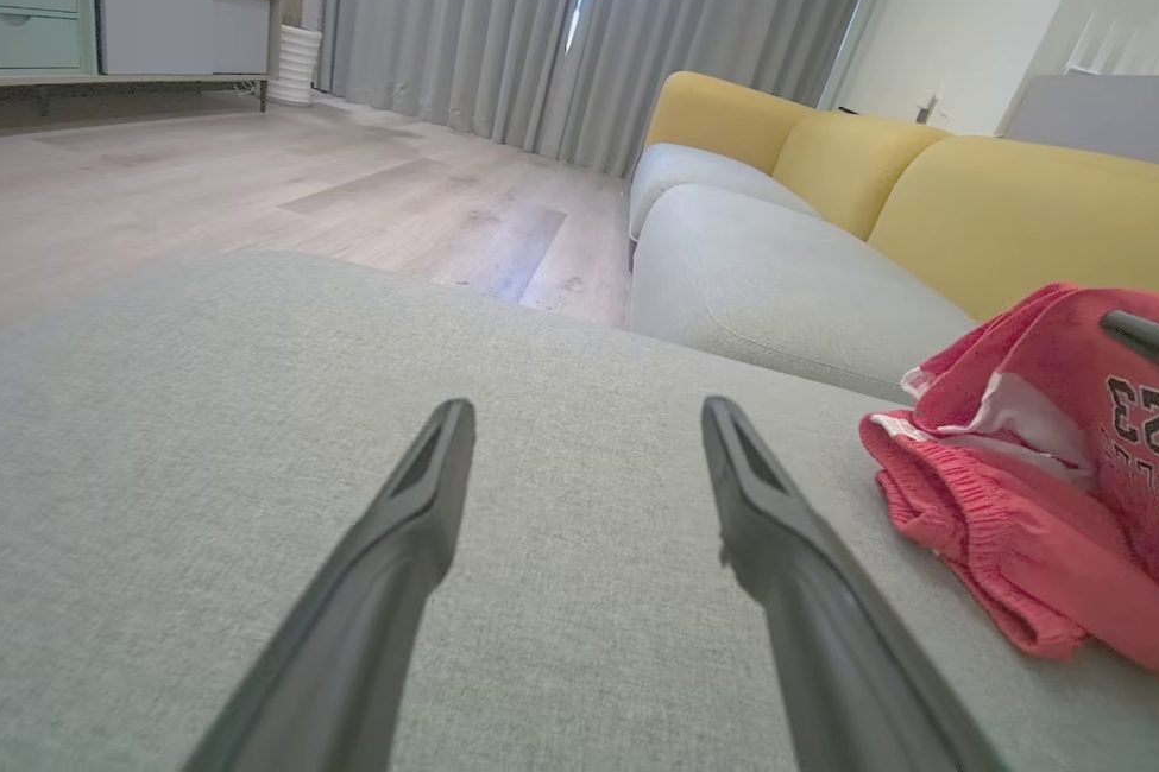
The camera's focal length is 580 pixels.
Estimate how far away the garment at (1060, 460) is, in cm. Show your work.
True size ~ 15.1 cm
Endpoints: (1035, 293), (1088, 635)
Apparent size = sqrt((1088 - 1035)**2 + (635 - 293)**2) = 346 px
Depth = focal length * true size / apparent size = 580 * 15.1 / 346 = 25.3 cm
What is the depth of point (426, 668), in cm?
17.9
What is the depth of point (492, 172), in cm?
274.4
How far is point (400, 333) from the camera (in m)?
0.361
